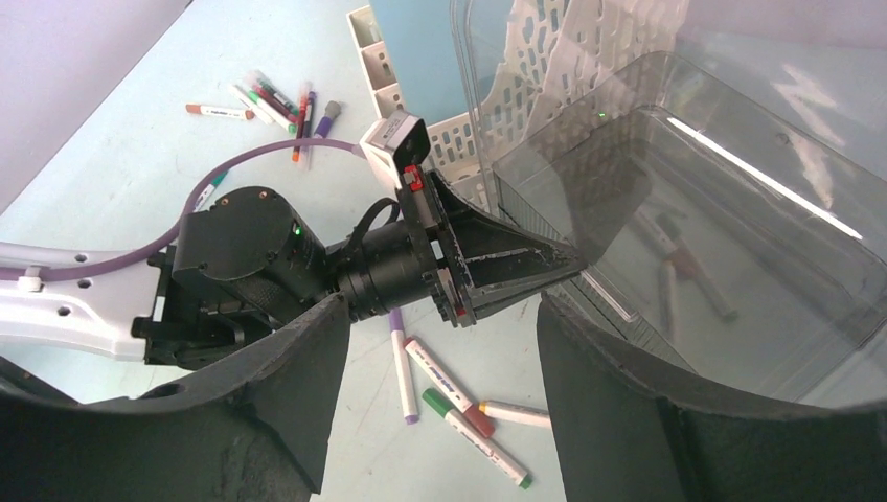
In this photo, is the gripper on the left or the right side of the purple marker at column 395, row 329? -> right
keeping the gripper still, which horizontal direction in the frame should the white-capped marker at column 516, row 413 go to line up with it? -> left
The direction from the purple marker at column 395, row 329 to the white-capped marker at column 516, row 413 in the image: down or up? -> down
